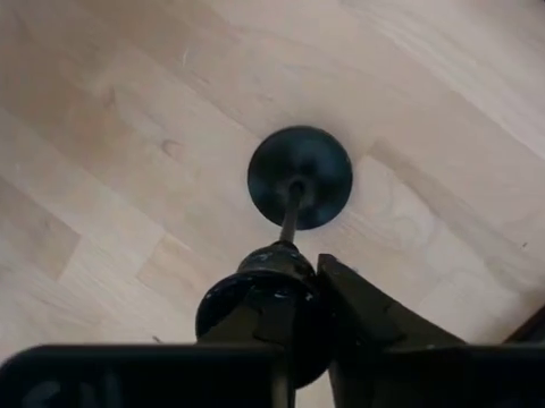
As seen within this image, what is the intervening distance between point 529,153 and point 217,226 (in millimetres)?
206

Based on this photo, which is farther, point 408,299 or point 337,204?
point 408,299

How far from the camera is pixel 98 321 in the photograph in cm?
28.3

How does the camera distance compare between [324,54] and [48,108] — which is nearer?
[324,54]

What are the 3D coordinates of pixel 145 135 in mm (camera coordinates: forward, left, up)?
(246, 86, 46)

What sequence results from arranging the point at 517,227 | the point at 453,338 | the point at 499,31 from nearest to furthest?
the point at 453,338 → the point at 499,31 → the point at 517,227

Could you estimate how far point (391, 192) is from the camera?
240 millimetres

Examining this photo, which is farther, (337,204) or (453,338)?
(337,204)

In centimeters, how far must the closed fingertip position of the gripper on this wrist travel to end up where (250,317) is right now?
4.5

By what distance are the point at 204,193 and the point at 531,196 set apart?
21.3 centimetres

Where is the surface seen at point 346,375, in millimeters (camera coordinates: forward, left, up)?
(73, -15, -34)

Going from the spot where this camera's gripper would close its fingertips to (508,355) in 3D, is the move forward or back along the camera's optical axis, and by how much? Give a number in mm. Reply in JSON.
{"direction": "back", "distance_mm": 75}

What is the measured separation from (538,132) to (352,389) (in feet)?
0.747

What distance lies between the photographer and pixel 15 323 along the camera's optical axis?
0.951 ft

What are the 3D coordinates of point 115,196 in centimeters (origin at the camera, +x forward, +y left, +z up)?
(25.8, 11.2, 0.5)

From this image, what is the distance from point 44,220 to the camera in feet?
0.875

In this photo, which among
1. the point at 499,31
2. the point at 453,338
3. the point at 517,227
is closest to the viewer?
the point at 453,338

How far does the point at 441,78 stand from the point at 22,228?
30.9 centimetres

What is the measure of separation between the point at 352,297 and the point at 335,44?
0.621 feet

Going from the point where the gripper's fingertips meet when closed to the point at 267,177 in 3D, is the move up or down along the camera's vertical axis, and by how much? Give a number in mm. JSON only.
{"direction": "up", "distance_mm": 36}

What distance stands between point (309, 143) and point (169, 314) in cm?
16.6

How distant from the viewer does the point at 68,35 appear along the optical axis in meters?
0.237

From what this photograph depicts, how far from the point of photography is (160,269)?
268 mm

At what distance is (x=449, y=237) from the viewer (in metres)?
0.244

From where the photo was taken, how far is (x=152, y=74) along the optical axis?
0.237 meters

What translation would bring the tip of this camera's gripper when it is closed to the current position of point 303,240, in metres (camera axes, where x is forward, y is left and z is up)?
(0.144, -0.012, -0.006)

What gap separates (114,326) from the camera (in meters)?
0.283
